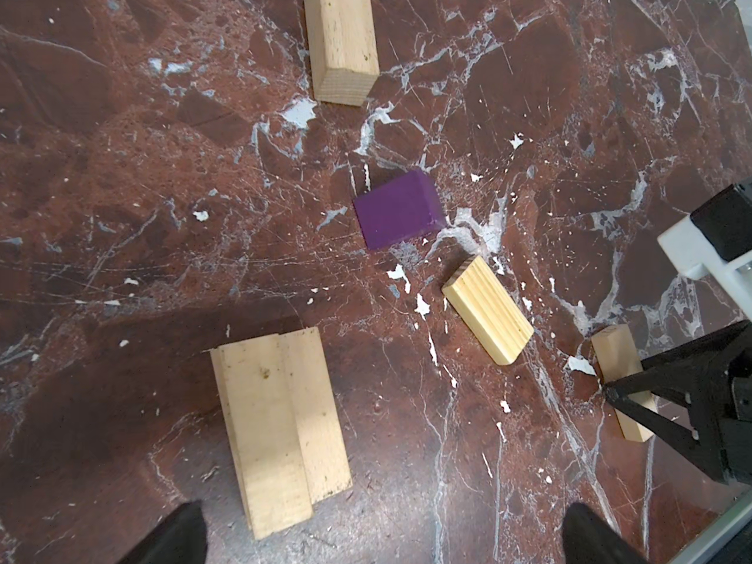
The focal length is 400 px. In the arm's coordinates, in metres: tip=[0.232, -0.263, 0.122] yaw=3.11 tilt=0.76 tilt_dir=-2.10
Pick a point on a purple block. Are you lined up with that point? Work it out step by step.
Purple block: pixel (400, 212)
Spot straight below the gripper: (301, 466)
Error right in the image ≈ 0.052 m
Error up in the image ≈ 0.119 m
Image right, in the arm's axes = (cos(yaw), sin(yaw)) = (cos(3.11), sin(3.11)) = (-1.000, 0.032)
Image up, in the arm's axes = (-sin(yaw), cos(yaw)) = (-0.032, -1.000)
Move = error right × image right + error up × image up = 0.052 × (-1.000, 0.032) + 0.119 × (-0.032, -1.000) = (-0.056, -0.117) m
Goal = tip + move = (0.232, -0.263) + (-0.056, -0.117) = (0.176, -0.380) m
Distance to move = √((-0.056)² + (-0.117)²) = 0.130 m
Lined up (within 0.02 m)? 0.130 ≥ 0.02, so no
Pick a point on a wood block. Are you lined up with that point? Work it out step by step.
Wood block: pixel (478, 297)
Spot straight below the gripper: (301, 466)
Error right in the image ≈ 0.108 m
Error up in the image ≈ 0.079 m
Image right, in the arm's axes = (cos(yaw), sin(yaw)) = (cos(3.11), sin(3.11)) = (-1.000, 0.032)
Image up, in the arm's axes = (-sin(yaw), cos(yaw)) = (-0.032, -1.000)
Move = error right × image right + error up × image up = 0.108 × (-1.000, 0.032) + 0.079 × (-0.032, -1.000) = (-0.111, -0.076) m
Goal = tip + move = (0.232, -0.263) + (-0.111, -0.076) = (0.121, -0.339) m
Distance to move = √((-0.111)² + (-0.076)²) = 0.135 m
Lined up (within 0.02 m)? 0.135 ≥ 0.02, so no
